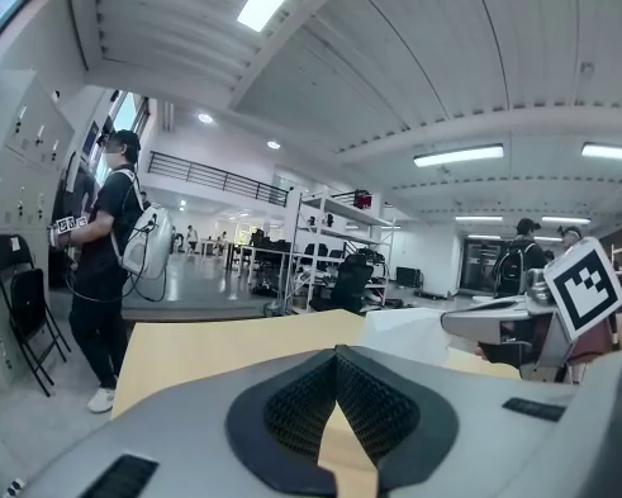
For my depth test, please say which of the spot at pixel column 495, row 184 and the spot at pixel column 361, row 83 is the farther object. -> The spot at pixel column 495, row 184.
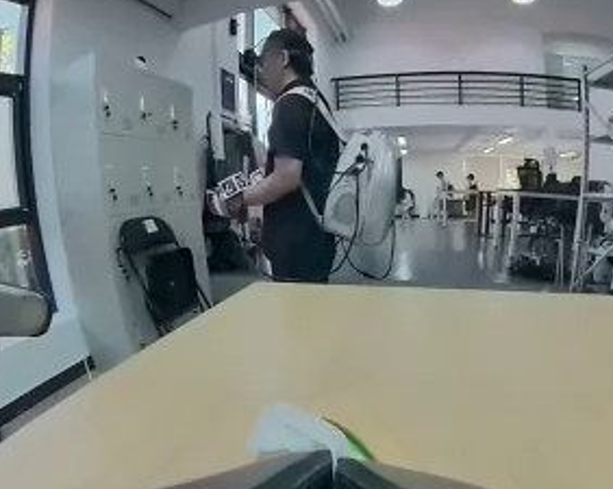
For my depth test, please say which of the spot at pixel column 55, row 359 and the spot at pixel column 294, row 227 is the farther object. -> The spot at pixel column 55, row 359.
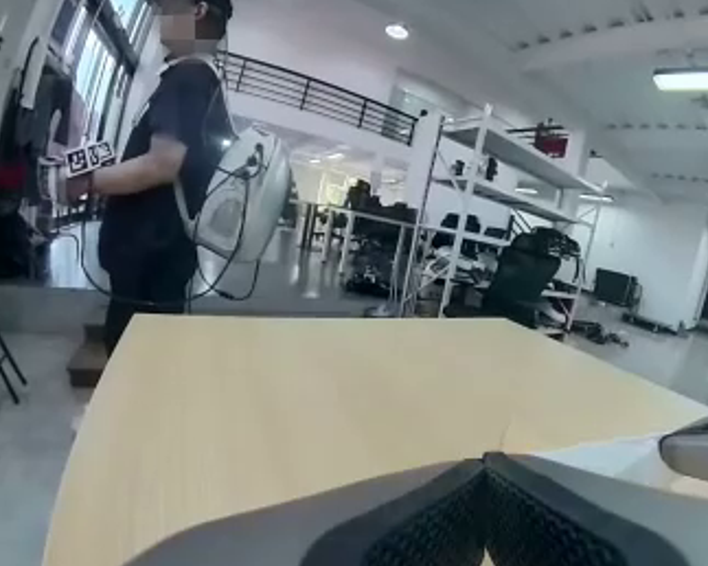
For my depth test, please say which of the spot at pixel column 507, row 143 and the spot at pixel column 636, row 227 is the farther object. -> The spot at pixel column 636, row 227.
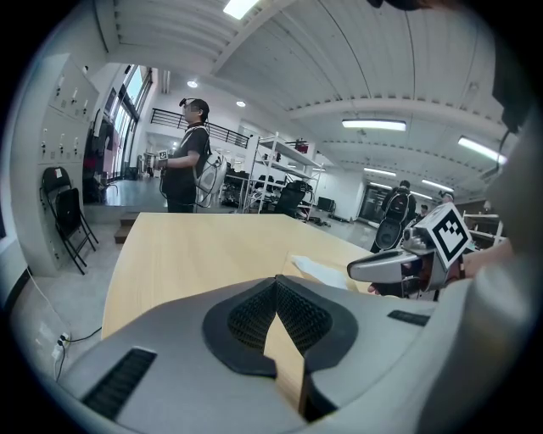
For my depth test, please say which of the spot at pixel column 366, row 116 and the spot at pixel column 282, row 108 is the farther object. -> The spot at pixel column 282, row 108.
